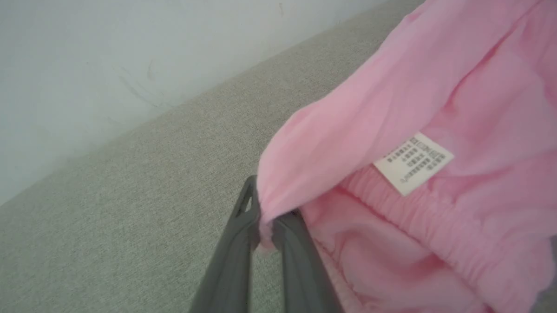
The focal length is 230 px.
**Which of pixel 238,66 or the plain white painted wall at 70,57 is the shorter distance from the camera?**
The plain white painted wall at 70,57, I think.

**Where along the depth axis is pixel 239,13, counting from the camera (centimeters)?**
Looks like 33 centimeters.

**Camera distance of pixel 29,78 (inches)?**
It's about 10 inches away.

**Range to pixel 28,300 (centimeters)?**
Approximately 17 centimeters.

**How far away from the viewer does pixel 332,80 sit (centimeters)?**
22 centimeters or so.

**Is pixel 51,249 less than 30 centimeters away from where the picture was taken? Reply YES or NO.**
YES

